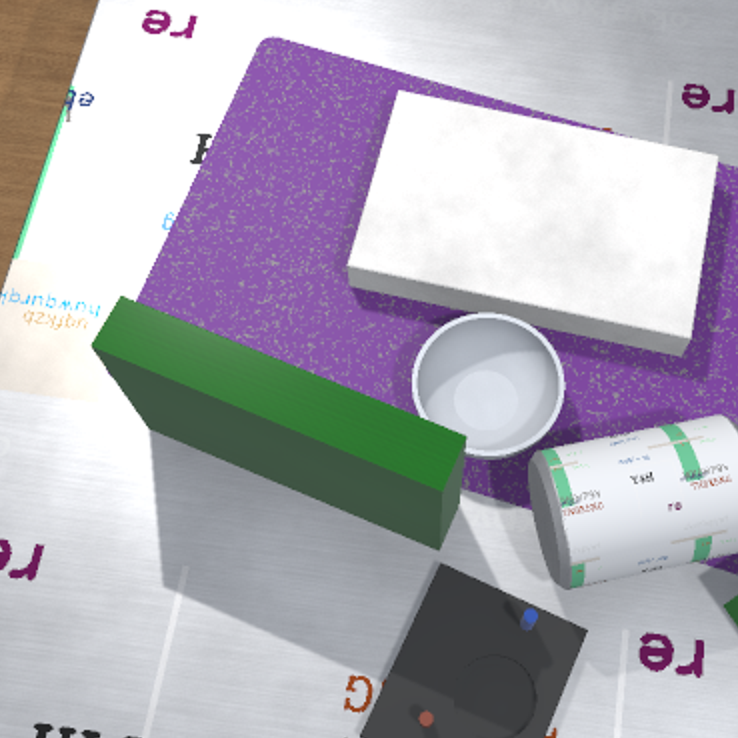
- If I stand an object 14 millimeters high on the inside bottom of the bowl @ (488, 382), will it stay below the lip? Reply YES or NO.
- YES
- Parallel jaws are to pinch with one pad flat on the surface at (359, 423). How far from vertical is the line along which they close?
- 0 deg
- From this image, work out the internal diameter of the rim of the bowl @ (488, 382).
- 80 millimeters
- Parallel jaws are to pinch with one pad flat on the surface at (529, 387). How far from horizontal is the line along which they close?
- 58 deg
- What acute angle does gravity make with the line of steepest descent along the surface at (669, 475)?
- 87 deg
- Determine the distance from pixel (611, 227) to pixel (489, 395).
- 125 millimeters
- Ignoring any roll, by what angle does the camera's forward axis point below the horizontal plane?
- 68 deg
